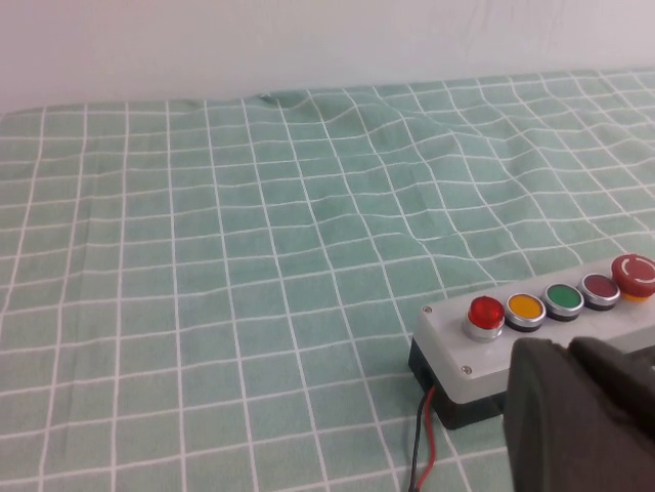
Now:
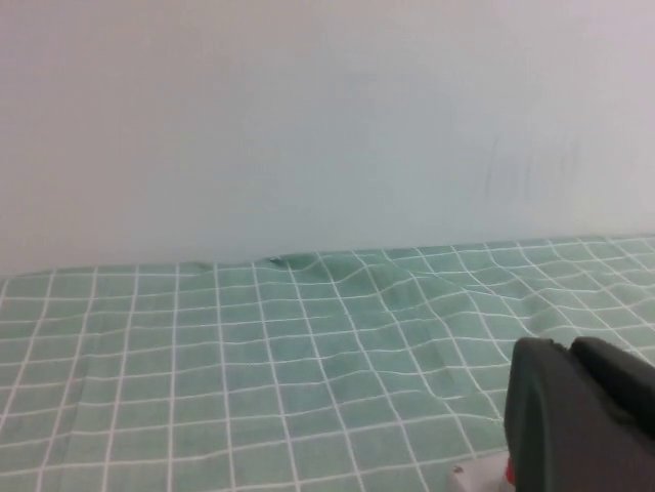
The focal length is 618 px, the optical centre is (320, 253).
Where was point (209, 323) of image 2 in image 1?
[202, 165]
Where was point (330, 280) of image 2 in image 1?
[320, 119]
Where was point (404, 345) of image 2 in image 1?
[389, 189]
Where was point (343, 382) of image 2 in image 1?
[331, 225]
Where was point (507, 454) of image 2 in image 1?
[472, 296]
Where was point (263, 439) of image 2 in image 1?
[258, 277]
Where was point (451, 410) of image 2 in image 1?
[428, 251]
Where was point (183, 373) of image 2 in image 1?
[181, 215]
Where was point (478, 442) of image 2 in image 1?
[449, 279]
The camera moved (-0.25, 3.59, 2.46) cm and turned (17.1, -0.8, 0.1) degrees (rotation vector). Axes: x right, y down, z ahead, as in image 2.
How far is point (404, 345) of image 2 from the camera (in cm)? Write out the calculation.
Match in image 1: (389, 189)
Lens distortion: small
Corrected for the turn = (389, 189) rotated by (-17.1, 0.8, -0.1) degrees = (399, 375)
Disparity in y = 375 - 345 = 30 px
Pixels from centre = 375 - 253 = 122 px
Depth = (focal length * move down - pixels from centre * move ahead) / disparity = (618 * 3.59 - 122 * 2.46) / 30 = (2218.62 - 300.12) / 30 = 1918.5 / 30 = 64.0 cm
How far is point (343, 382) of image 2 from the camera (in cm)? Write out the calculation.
Match in image 1: (331, 225)
Lens distortion: small
Corrected for the turn = (331, 225) rotated by (-17.1, 0.8, -0.1) degrees = (340, 413)
Disparity in y = 413 - 382 = 31 px
Pixels from centre = 413 - 253 = 160 px
Depth = (focal length * move down - pixels from centre * move ahead) / disparity = (618 * 3.59 - 160 * 2.46) / 31 = (2218.62 - 393.6) / 31 = 1825.02 / 31 = 58.9 cm
